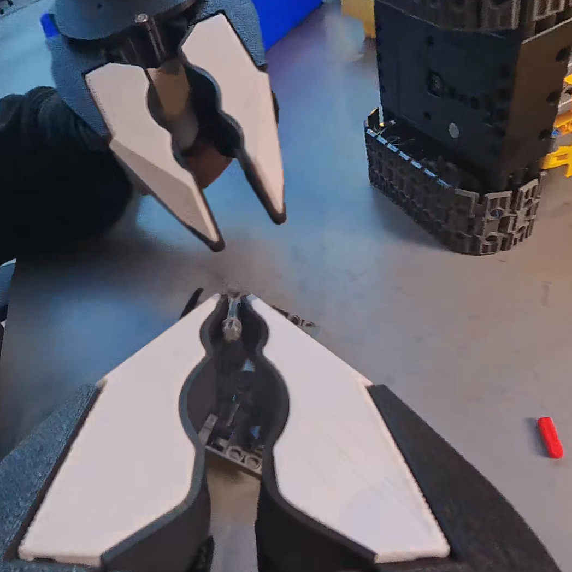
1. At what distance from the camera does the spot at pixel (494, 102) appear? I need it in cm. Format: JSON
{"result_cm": 21}
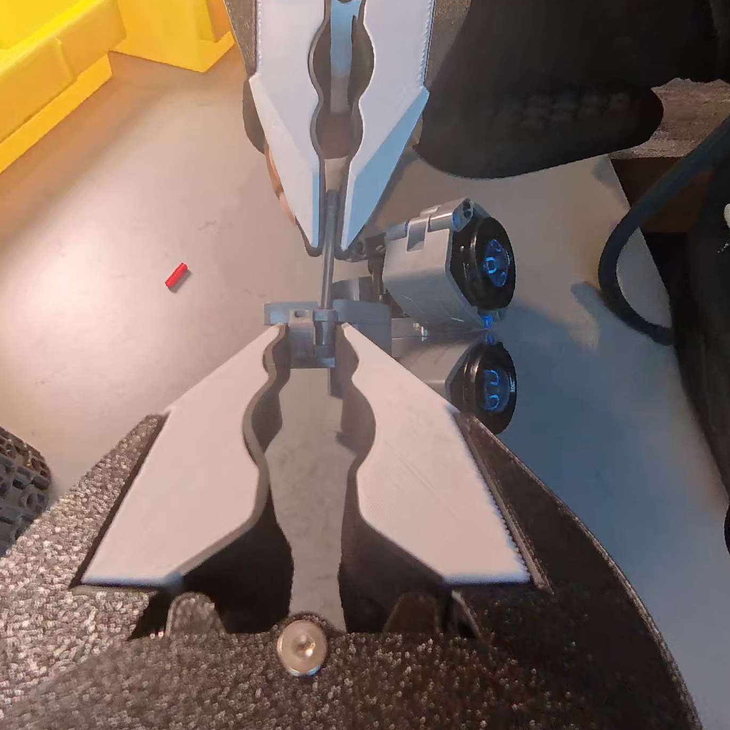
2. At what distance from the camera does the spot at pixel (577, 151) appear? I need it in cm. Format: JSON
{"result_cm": 30}
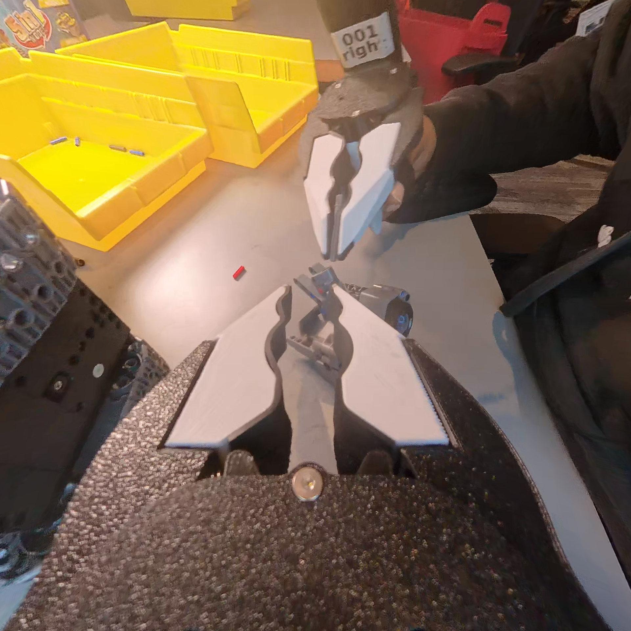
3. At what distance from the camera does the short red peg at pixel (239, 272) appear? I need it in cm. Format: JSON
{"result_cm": 27}
